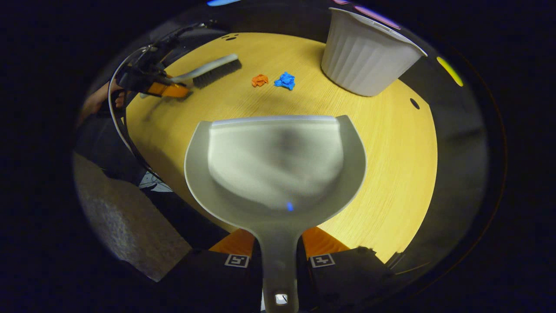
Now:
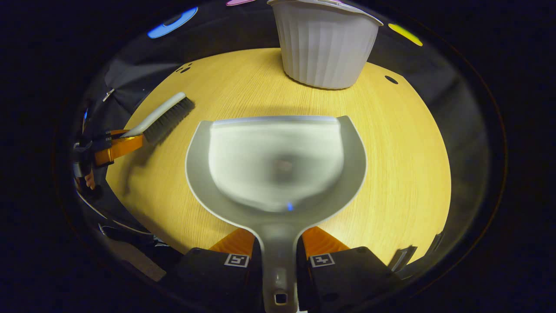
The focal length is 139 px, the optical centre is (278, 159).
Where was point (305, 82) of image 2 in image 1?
[335, 80]
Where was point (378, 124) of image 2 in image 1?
[382, 134]
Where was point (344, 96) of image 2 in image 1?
[363, 102]
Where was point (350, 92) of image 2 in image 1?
[369, 101]
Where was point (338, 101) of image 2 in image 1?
[356, 104]
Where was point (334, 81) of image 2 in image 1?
[359, 88]
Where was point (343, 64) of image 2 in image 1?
[371, 77]
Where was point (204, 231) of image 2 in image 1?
hidden
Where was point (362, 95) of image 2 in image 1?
[378, 107]
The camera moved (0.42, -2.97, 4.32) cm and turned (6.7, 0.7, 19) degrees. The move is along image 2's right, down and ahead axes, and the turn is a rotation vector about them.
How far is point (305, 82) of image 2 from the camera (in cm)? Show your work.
In image 1: (335, 80)
Lens distortion: too large to triangulate
Depth: about 24.1 cm
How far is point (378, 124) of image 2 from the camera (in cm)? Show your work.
In image 1: (382, 134)
Lens distortion: too large to triangulate
Depth: about 20.7 cm
